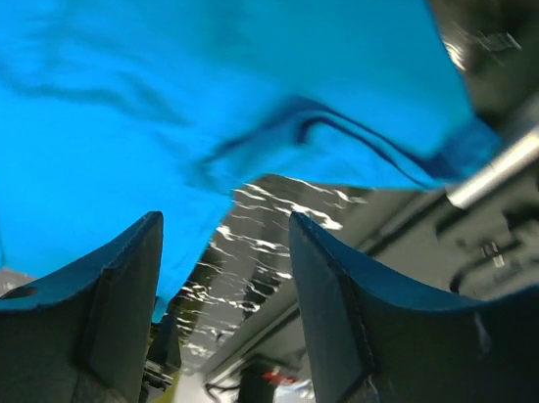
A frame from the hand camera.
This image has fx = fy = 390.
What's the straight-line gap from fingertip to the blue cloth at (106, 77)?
The gap from the gripper tips to the blue cloth is around 13.3 cm.
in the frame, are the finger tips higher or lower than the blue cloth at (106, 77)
In the frame, the finger tips appear lower than the blue cloth at (106, 77).
